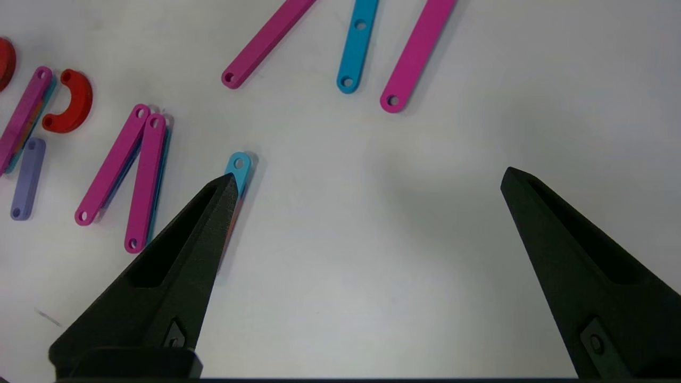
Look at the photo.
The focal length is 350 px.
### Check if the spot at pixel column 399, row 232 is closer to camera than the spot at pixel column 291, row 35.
yep

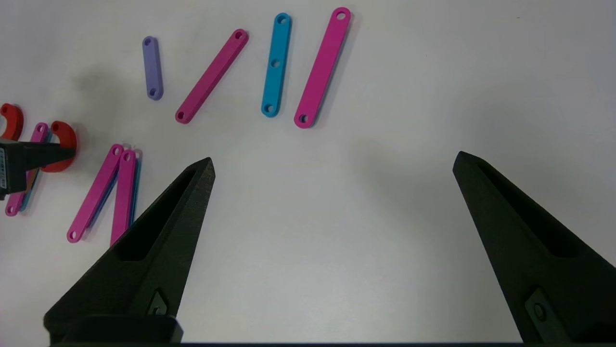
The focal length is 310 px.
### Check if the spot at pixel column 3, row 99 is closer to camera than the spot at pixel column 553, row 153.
nope

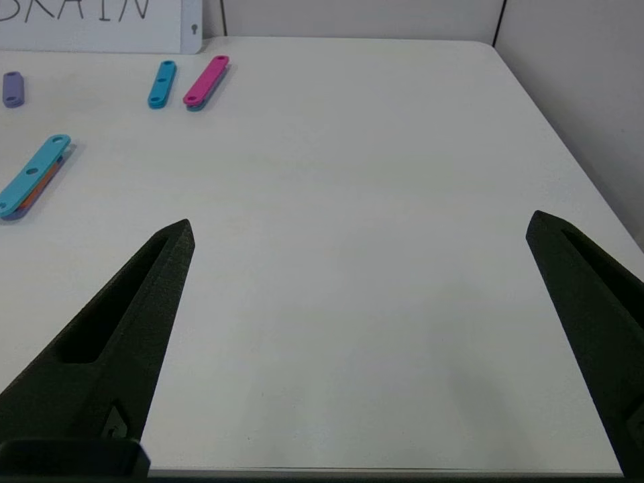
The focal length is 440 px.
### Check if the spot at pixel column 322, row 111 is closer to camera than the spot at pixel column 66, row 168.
nope

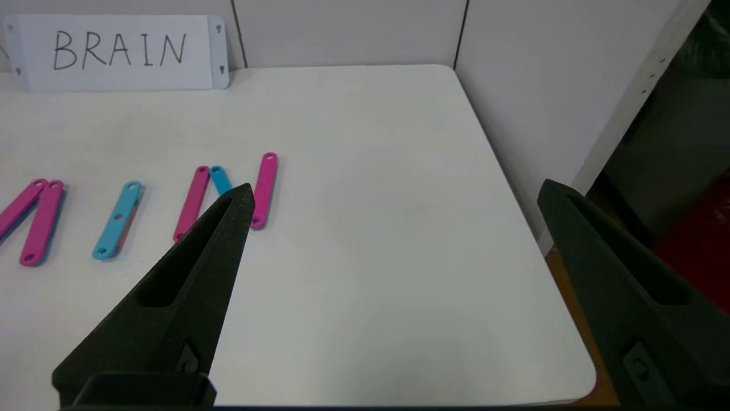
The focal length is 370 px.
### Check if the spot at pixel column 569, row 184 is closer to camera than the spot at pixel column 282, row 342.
nope

